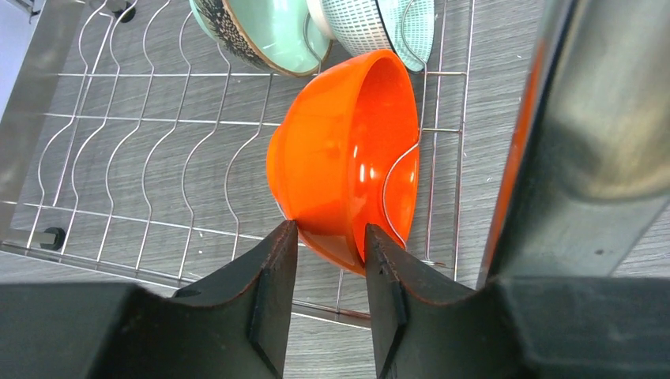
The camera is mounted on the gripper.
Depth of the point at (222, 50) from the viewer?
Answer:
~34.1 cm
how far apart the point at (137, 46) and the point at (133, 208)
Answer:
~18.7 cm
What's the as-the-crow-flies distance from the point at (222, 50) to the point at (43, 186)?
Answer:
~23.7 cm
